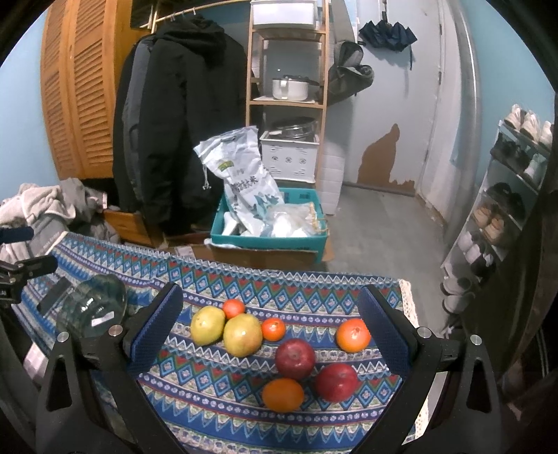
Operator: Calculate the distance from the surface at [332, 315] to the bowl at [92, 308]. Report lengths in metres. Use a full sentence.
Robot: The vector from the surface at [332, 315] to the bowl at [92, 308] has a length of 0.566 metres.
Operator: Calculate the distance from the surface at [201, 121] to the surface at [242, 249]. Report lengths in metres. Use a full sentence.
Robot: The vector from the surface at [201, 121] to the surface at [242, 249] has a length of 0.430 metres.
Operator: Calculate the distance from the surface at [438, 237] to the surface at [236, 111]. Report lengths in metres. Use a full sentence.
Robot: The vector from the surface at [438, 237] to the surface at [236, 111] has a length of 1.433 metres.
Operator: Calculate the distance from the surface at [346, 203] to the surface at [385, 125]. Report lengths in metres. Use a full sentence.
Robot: The vector from the surface at [346, 203] to the surface at [385, 125] has a length of 0.677 metres.
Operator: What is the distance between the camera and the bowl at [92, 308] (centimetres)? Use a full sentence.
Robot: The depth of the bowl at [92, 308] is 36.7 centimetres.
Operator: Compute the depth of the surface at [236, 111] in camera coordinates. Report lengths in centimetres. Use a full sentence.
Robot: The surface at [236, 111] sits 71.6 centimetres from the camera.
